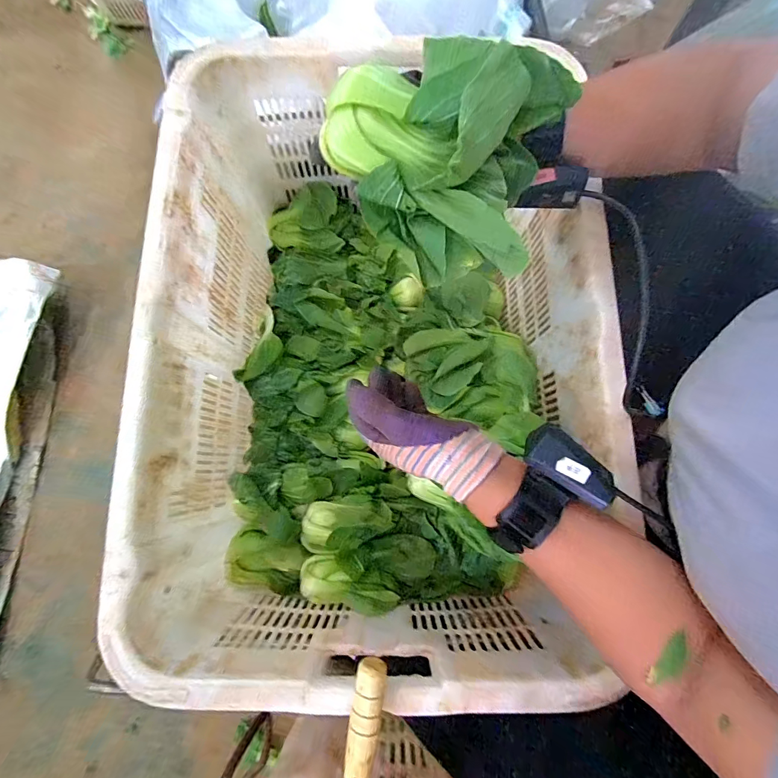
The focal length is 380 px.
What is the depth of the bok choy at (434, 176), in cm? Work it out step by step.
Edges: (325, 101), (576, 101)
Real size ≈ 17.5 cm
Size in the image = 576 − 325 = 251 px
Depth = focal length × real size / size in the image = 380 × 17.5 / 251 = 26.5 cm
